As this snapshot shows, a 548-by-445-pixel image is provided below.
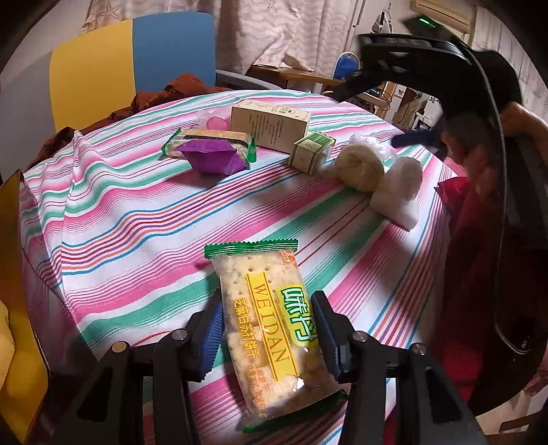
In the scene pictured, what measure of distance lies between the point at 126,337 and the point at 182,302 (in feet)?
0.142

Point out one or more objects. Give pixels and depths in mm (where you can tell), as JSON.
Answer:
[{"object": "cracker packet", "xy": [269, 325], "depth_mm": 96}, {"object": "small green box", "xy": [311, 152], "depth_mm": 208}, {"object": "purple packet", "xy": [214, 156], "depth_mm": 168}, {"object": "beige carton", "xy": [270, 123], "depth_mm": 230}, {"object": "rolled cream sock", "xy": [360, 168], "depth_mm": 195}, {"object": "green-edged biscuit packet", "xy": [212, 135]}]

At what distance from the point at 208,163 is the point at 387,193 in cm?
17.7

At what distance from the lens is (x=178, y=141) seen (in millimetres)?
208

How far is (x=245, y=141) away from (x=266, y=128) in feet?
0.123

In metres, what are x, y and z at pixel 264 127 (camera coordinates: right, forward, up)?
(-0.005, 0.236, 0.139)

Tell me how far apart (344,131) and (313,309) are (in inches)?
14.71

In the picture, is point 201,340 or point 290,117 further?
point 290,117

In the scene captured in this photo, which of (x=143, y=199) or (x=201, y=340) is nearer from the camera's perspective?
(x=201, y=340)

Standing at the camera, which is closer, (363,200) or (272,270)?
(272,270)

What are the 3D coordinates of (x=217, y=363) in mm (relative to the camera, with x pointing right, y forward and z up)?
(-28, 98, -68)

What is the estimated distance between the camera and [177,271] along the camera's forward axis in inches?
5.07

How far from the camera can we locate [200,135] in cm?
21.9

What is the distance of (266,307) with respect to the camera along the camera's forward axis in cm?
10.2

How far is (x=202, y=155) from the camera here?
16.6cm

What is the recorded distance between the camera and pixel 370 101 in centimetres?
126.5

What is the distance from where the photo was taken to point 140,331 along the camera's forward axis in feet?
0.321

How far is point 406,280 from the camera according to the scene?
0.500ft
